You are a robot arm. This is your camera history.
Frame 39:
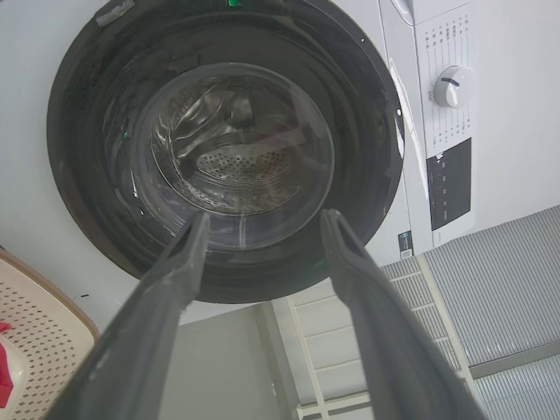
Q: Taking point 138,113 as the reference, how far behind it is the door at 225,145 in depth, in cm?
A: I'd say 8.1 cm.
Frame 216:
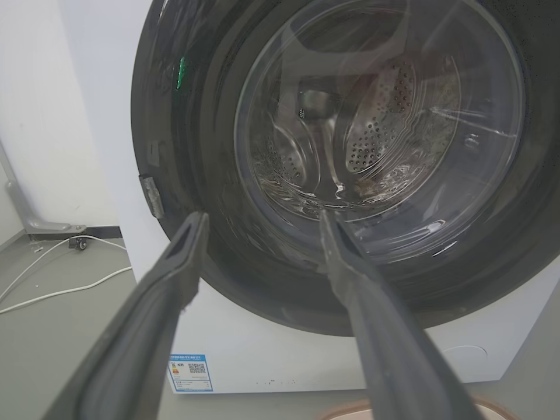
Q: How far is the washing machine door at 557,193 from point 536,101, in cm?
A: It comes to 10.4 cm.
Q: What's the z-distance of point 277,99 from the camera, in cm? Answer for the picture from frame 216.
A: It's roughly 32.5 cm from the lens.
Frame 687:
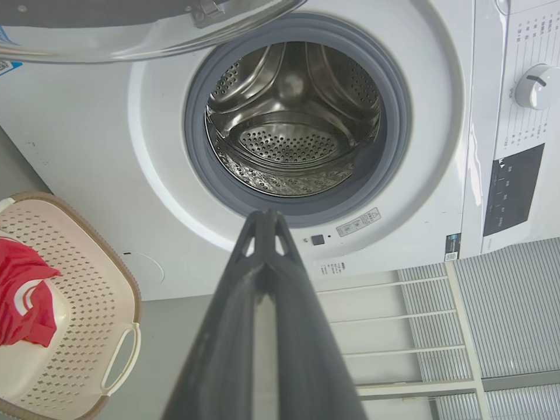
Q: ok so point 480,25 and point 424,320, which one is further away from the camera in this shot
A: Point 424,320 is deeper.
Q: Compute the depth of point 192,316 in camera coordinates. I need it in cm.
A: That's 88.8 cm.
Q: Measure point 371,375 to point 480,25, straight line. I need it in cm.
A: ~184.3 cm
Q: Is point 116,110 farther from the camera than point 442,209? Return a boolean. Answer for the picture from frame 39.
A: False
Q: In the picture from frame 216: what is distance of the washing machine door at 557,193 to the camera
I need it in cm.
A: I'd estimate 30.4 cm.
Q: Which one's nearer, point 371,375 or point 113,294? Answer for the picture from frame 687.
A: Point 113,294.
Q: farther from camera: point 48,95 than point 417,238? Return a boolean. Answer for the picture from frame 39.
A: False
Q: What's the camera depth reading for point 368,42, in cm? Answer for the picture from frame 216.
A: I'd estimate 29.3 cm.
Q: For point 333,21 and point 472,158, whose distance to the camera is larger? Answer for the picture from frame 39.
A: Point 472,158, by depth.
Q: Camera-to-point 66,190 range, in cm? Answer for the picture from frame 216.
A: It's 93.3 cm away.
